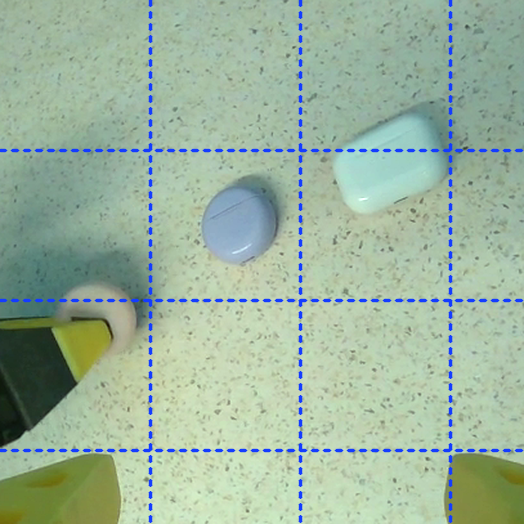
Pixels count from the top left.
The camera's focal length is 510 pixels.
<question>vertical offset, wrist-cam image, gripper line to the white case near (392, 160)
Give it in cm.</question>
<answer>Seen from the wrist camera, the white case near (392, 160) sits off the gripper axis vertically, at 1.6 cm up.</answer>
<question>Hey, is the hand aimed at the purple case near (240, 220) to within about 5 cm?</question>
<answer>yes</answer>
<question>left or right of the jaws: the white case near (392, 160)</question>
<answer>To grasp the white case near (392, 160), the jaws have to slide right.</answer>
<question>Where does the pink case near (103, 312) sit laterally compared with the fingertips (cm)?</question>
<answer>The lateral shift required before the jaws line up with the pink case near (103, 312) is 10.9 cm to the left.</answer>
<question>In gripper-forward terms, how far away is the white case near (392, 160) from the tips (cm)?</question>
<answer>Moving straight along its axis, the tool tip reaches the level of the white case near (392, 160) after 20.6 cm.</answer>
